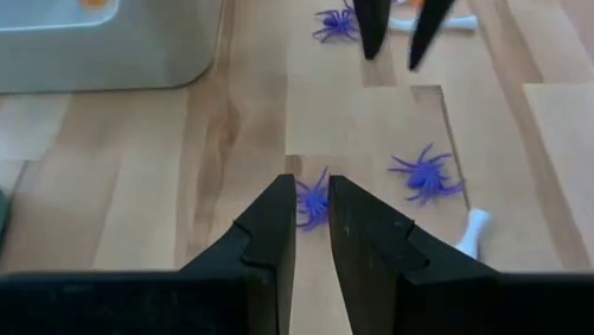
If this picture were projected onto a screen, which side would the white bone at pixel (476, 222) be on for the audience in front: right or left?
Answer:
right
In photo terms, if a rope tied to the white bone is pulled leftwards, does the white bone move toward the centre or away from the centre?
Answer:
toward the centre
